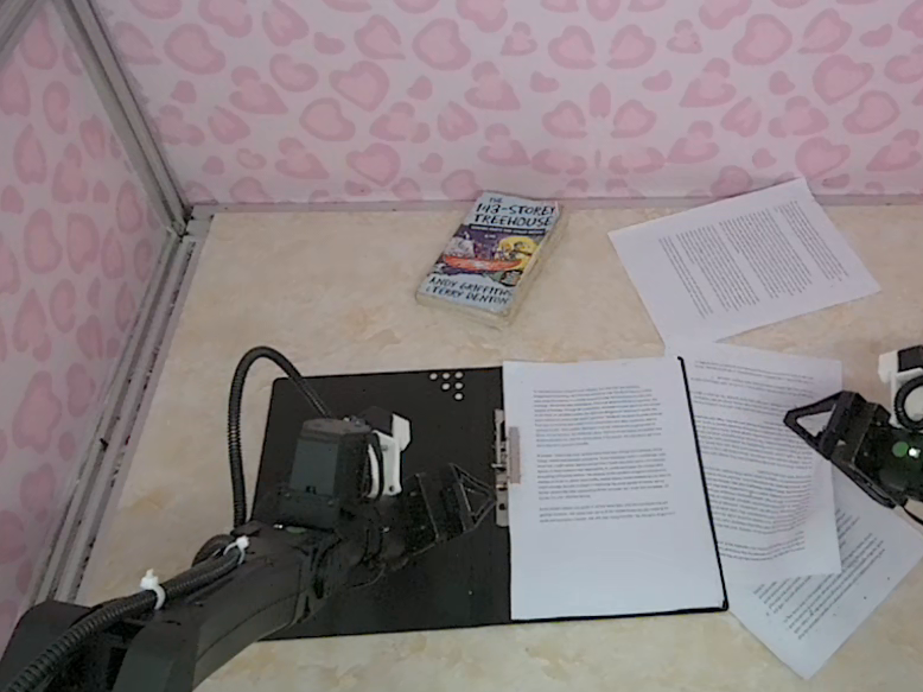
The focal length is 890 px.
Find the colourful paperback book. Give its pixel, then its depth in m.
(484, 264), 1.133 m
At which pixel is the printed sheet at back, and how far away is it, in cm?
(762, 255), 118.1 cm
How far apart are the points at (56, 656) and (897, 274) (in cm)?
102.2
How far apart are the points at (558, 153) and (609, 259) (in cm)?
16.3
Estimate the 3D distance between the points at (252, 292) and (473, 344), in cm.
30.9
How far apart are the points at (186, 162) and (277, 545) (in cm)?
72.4
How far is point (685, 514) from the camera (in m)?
0.938
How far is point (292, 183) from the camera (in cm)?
123.9
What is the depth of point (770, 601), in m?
0.879
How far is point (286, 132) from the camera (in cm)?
117.6
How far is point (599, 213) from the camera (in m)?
1.222
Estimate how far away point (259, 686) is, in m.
0.836
